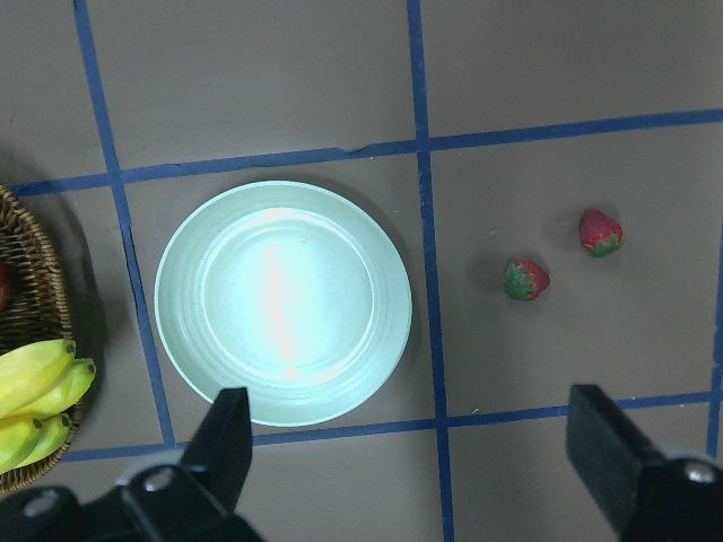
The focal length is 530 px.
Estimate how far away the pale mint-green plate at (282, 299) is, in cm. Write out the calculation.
Physical size ≈ 19.7 cm
Opposite edges: (166, 249), (400, 355)
Apparent size = sqrt((400 - 166)^2 + (355 - 249)^2) = 257 px
Distance = focal length * physical size / apparent size = 530 * 19.7 / 257 = 40.6 cm
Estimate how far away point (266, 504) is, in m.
0.479
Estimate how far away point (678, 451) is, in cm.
46.7
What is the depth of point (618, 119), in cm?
40.1
